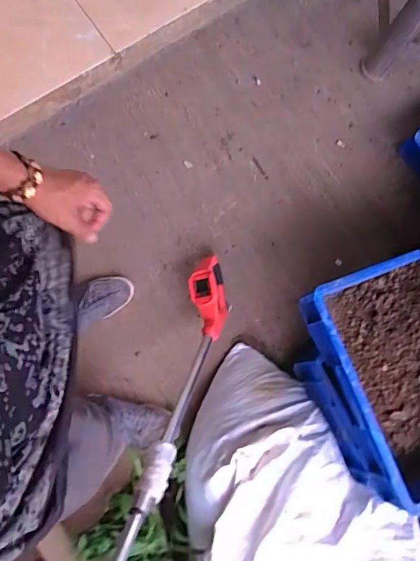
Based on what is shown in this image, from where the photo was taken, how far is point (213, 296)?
4.174ft

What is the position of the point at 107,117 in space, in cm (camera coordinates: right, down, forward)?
(-32.3, -51.5, 141.3)

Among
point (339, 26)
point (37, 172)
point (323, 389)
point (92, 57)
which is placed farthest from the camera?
point (339, 26)

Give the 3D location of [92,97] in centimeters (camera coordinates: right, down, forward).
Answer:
(-37.0, -57.9, 141.0)

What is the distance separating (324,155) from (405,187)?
0.271m

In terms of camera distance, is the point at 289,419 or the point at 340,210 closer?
the point at 289,419

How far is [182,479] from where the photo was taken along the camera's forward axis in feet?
4.149

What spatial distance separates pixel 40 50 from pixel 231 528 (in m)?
1.386

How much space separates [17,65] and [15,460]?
1.288 metres

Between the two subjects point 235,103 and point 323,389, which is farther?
point 235,103

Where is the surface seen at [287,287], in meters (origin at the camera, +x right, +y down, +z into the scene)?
(0.230, 0.011, 1.374)

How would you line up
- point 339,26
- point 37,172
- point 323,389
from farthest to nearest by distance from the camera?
point 339,26 → point 323,389 → point 37,172

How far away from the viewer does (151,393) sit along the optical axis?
4.303ft

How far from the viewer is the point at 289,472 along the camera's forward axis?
45.66 inches

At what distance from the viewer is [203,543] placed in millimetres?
1178

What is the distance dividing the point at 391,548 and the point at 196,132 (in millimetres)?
1185

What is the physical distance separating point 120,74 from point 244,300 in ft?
2.629

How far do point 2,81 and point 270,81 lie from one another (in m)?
0.839

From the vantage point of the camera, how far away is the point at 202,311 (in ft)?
4.131

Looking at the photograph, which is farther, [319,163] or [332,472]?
[319,163]

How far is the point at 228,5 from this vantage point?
4.636ft

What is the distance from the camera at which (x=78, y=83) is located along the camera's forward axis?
1.349m

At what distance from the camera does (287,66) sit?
1446 millimetres
